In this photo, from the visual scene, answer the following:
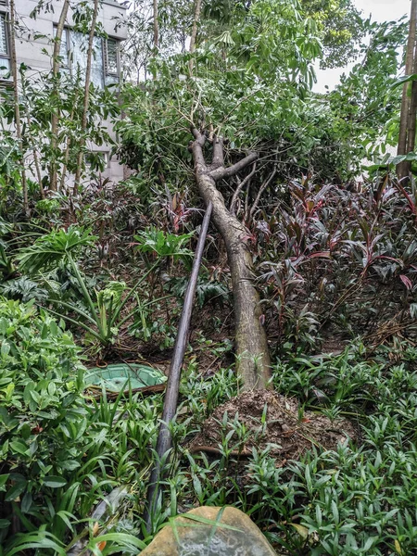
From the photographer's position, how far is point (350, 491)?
1100 mm

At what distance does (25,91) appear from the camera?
419cm

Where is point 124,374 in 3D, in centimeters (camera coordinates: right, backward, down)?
(-46, -223, 53)

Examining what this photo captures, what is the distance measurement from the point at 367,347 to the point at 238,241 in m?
1.15

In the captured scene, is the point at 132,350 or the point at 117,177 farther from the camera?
the point at 117,177

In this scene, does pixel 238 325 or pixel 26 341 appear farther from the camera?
pixel 238 325

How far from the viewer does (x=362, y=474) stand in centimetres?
115

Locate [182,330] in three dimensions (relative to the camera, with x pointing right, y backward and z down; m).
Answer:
(-0.12, -1.88, 0.24)

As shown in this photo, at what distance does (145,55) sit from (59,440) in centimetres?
841

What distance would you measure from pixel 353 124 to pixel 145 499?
4.53m

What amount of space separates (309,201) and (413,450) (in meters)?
1.47

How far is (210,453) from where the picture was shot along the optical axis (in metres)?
1.39

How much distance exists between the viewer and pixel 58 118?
14.0 feet

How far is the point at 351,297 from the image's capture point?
2.29m

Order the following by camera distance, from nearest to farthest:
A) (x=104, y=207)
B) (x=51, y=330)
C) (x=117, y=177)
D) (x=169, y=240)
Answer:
(x=51, y=330) → (x=169, y=240) → (x=104, y=207) → (x=117, y=177)

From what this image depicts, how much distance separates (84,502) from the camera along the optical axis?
46.9 inches

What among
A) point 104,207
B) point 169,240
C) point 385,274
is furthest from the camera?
point 104,207

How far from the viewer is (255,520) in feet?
3.97

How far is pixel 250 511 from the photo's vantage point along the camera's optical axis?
118 cm

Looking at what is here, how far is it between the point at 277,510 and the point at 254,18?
192 inches

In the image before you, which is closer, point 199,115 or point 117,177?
point 199,115

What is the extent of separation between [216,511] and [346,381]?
87 cm

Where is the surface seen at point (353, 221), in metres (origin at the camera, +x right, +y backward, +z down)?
(0.91, -2.57, -0.36)
